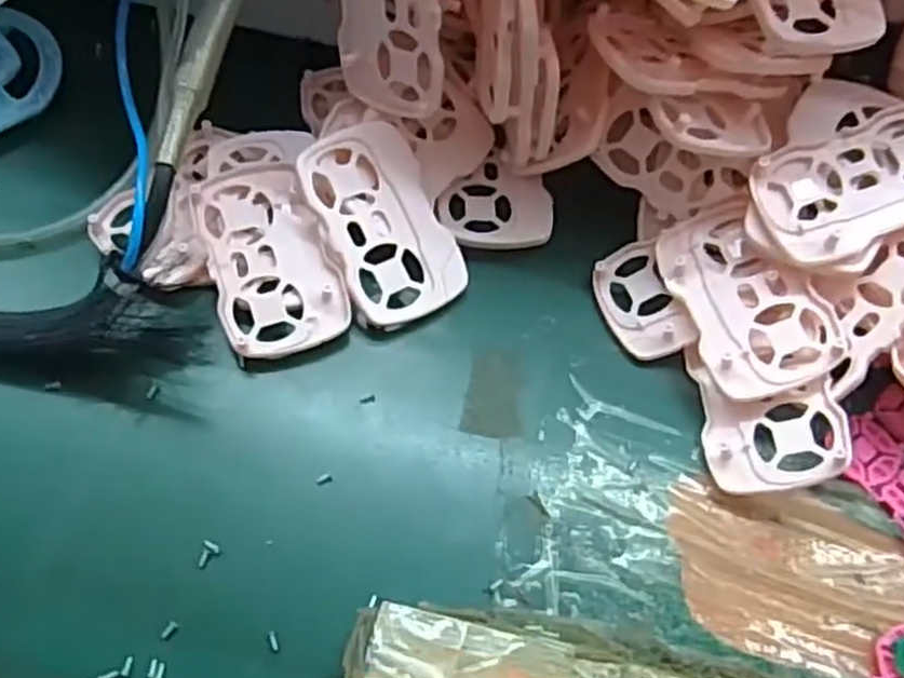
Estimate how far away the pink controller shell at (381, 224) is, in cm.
35.8
